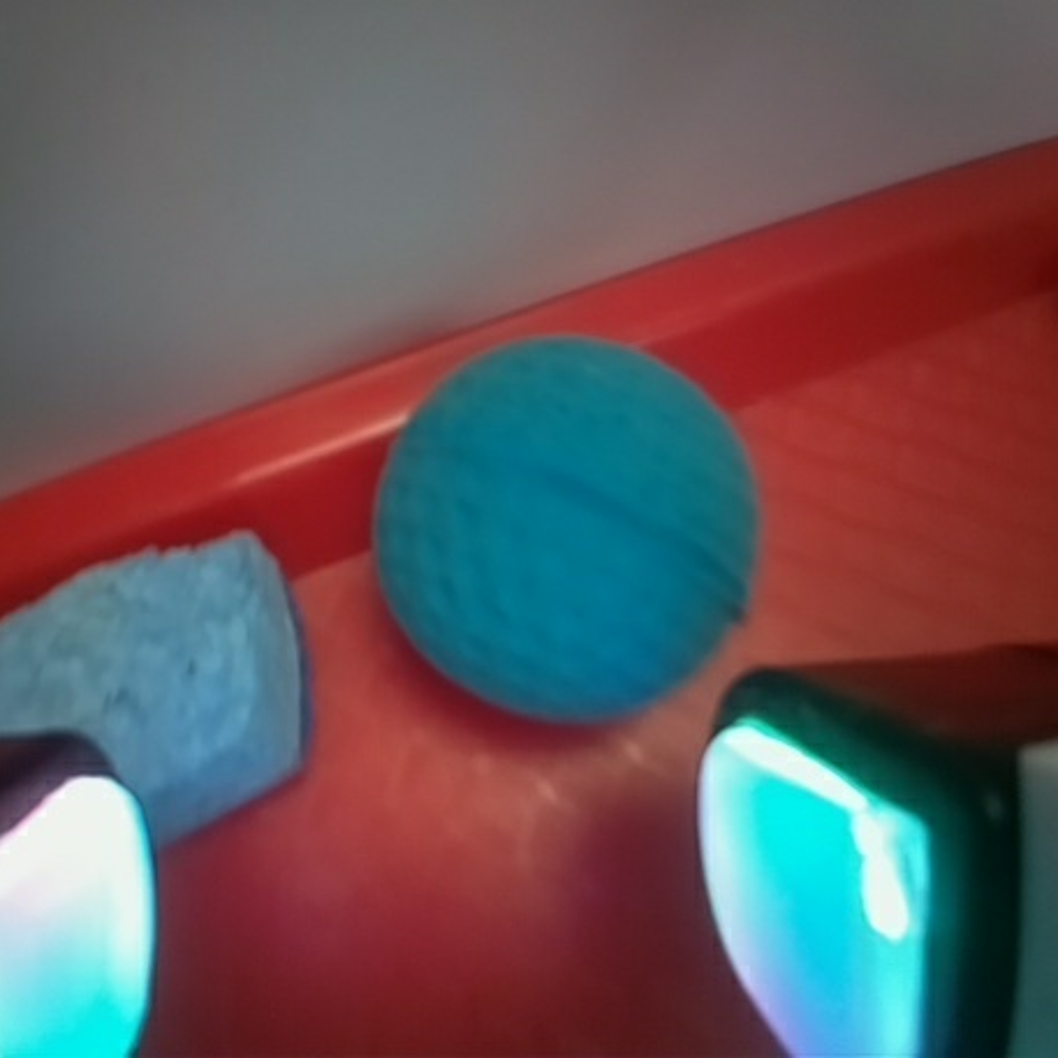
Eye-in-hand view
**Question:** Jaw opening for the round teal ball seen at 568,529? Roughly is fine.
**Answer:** From the image, the width of the round teal ball seen at 568,529 is estimated at 0.04 m.

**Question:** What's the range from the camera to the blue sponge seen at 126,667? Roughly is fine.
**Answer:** The blue sponge seen at 126,667 is at a depth of 0.08 m.

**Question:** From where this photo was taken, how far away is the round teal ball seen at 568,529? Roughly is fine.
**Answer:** The round teal ball seen at 568,529 appears at a camera distance of 0.07 m.

